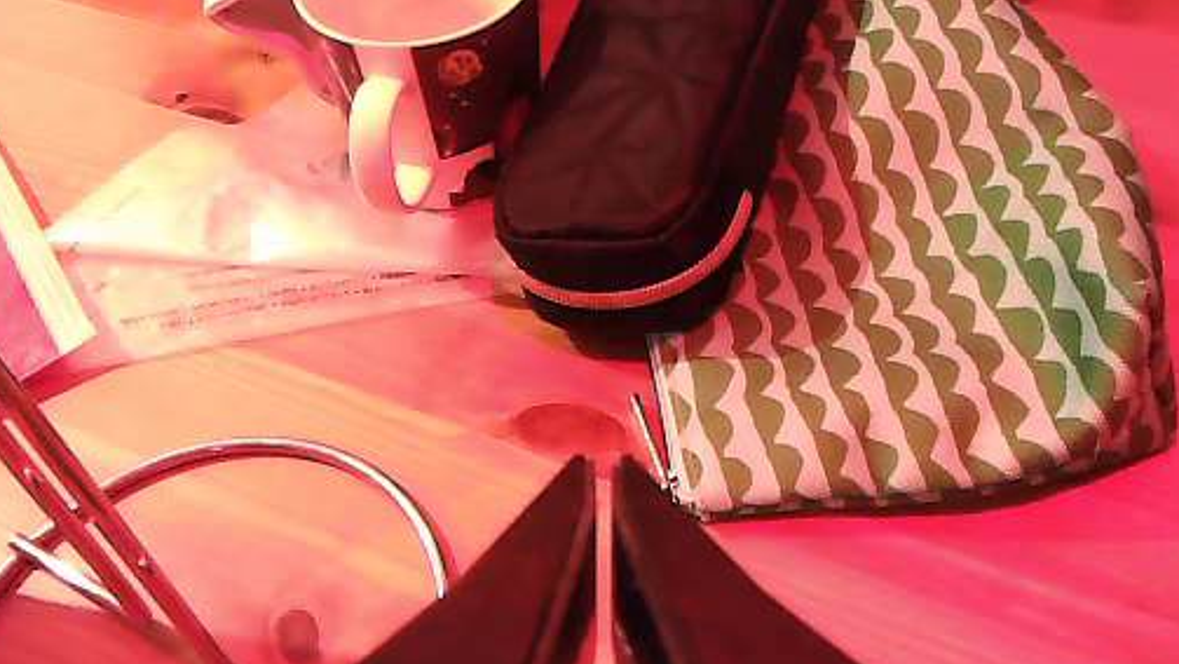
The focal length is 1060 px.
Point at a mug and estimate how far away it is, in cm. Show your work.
Location: (416, 1)
Endpoints: (340, 87), (537, 19)
Apparent span = √((537 − 340)² + (87 − 19)²) = 208 px
True span ≈ 6.9 cm
Distance from the camera = focal length × true span ÷ apparent span = 1060 × 6.9 ÷ 208 = 35.2 cm
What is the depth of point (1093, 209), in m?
0.300
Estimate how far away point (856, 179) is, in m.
0.354
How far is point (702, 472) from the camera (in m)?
0.298
